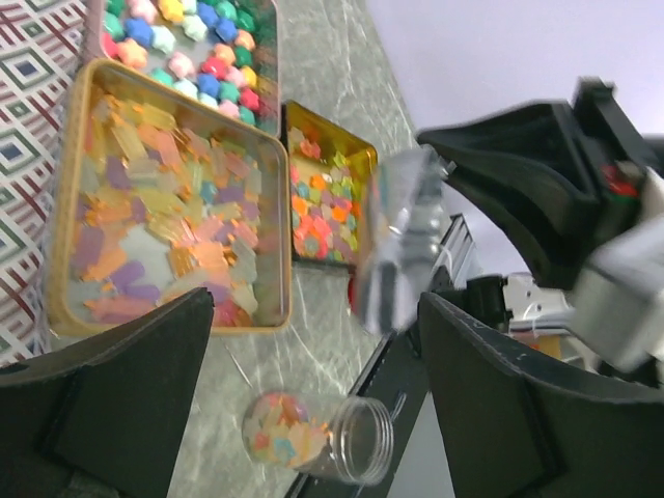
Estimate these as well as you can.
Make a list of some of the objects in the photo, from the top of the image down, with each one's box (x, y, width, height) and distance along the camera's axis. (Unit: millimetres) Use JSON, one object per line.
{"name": "clear plastic tray", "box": [85, 0, 196, 137], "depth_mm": 437}
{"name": "beige plastic tray", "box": [48, 59, 244, 276], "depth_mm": 380}
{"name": "clear plastic tray", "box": [48, 59, 242, 276], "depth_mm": 269}
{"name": "black plastic tray", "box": [280, 100, 98, 171], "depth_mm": 534}
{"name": "clear plastic jar", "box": [242, 391, 151, 95], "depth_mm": 313}

